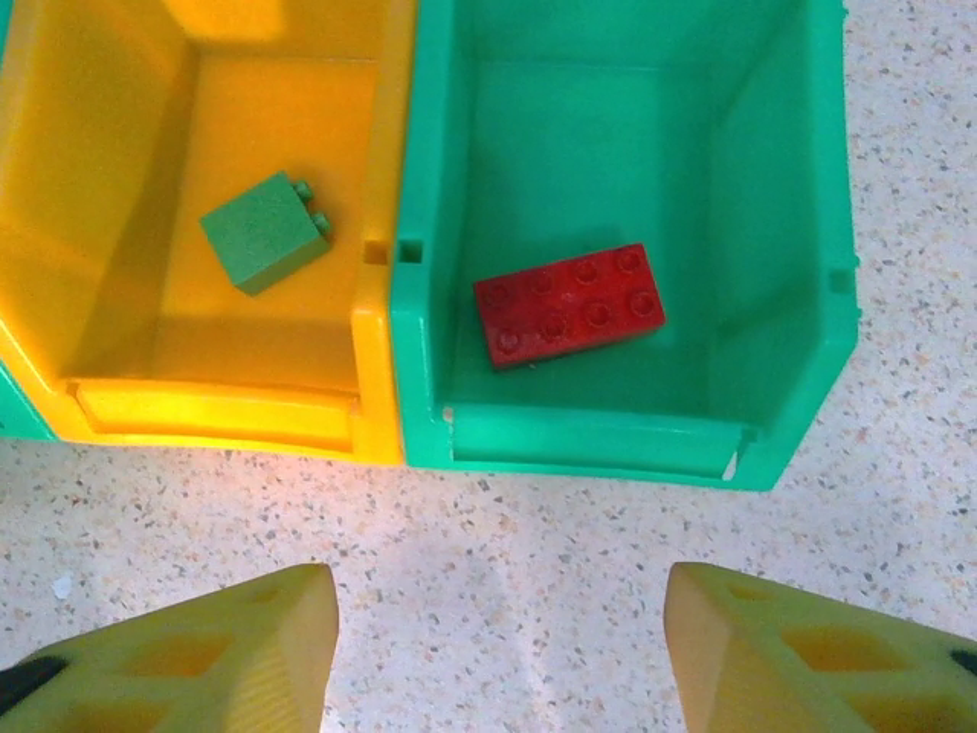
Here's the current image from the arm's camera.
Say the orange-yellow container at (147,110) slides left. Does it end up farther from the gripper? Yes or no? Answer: yes
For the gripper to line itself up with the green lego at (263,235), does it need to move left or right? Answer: left
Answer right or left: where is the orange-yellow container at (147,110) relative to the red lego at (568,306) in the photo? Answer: left
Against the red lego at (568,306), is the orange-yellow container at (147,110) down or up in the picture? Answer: up
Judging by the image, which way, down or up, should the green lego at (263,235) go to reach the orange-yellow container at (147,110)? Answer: up
